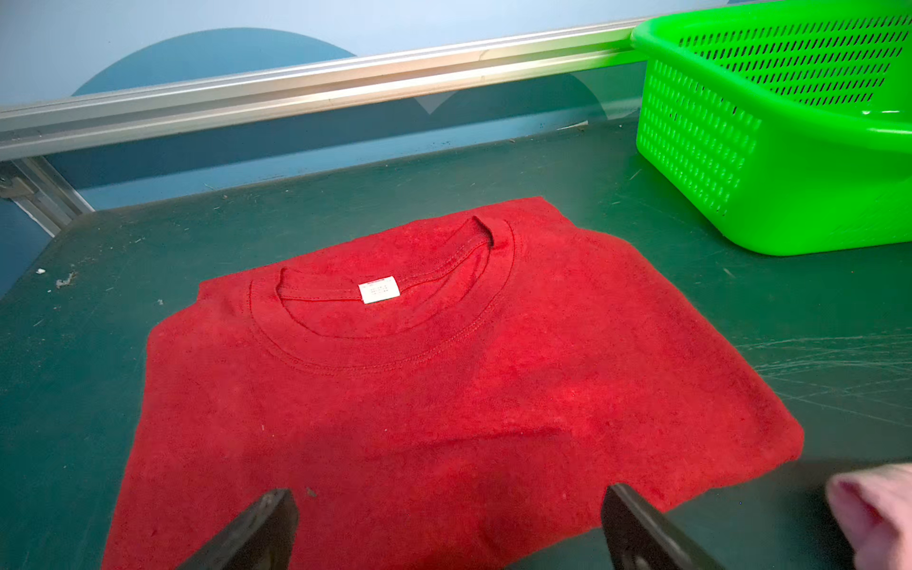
Teleop check — nudging the hand 3 cm forward, would it still be short of the dark red t-shirt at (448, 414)?
A) Yes
B) No
A)
Are you pointing at the dark red t-shirt closely enough that the miss is under 2 cm?
A) No
B) Yes
A)
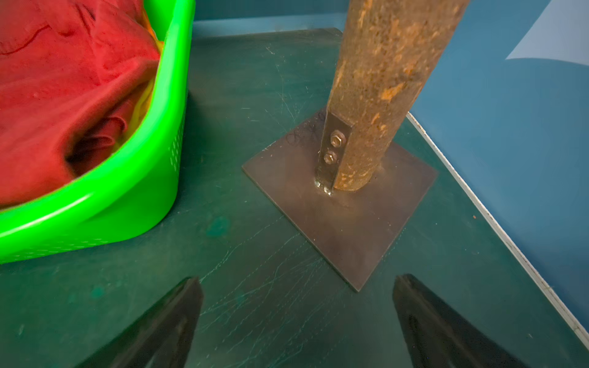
Teleop check — nudging the hand 2.6 cm forward, would it still be short of the green basket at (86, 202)?
A) Yes
B) No
B)
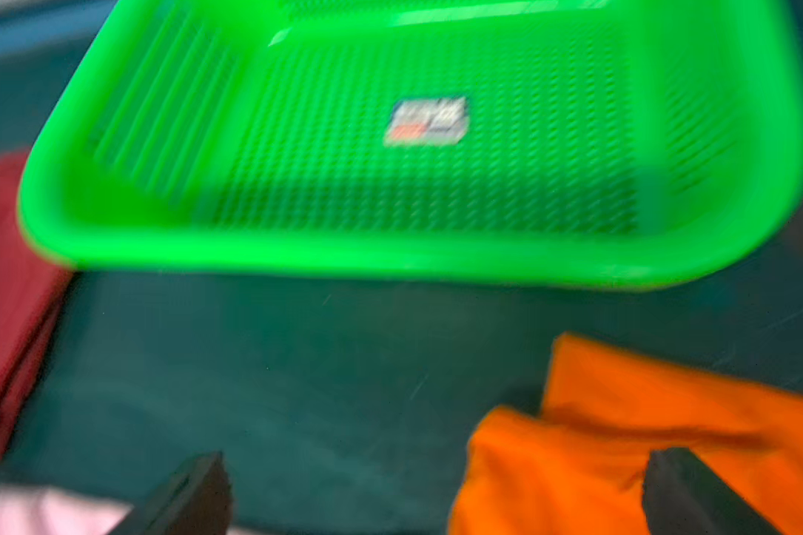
Teleop check — nudging the hand 20 cm forward, would it still be short of the green basket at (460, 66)?
A) Yes
B) No
A)
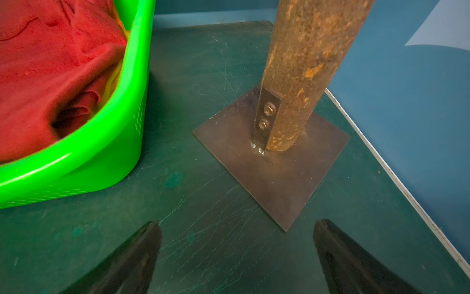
Teleop check — nudging the hand 6 cm forward, would it still be short of the green basket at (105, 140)?
A) Yes
B) No
B)
